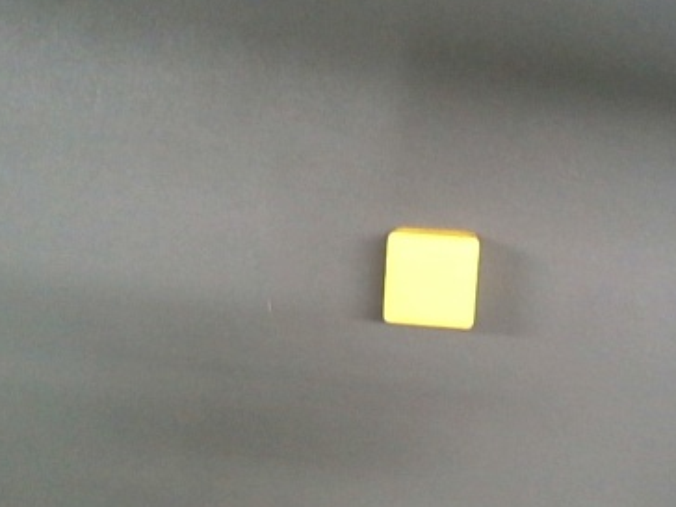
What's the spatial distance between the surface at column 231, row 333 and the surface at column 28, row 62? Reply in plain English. Best guess: 203 mm.
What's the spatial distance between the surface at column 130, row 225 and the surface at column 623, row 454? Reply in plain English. Best guess: 342 mm.
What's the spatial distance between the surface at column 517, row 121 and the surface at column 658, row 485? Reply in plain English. Best guess: 249 mm.
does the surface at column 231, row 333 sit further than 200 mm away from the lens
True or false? True
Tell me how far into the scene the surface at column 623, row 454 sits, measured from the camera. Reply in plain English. The depth is 433 mm.
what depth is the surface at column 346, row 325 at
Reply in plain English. Somewhere near 453 mm.
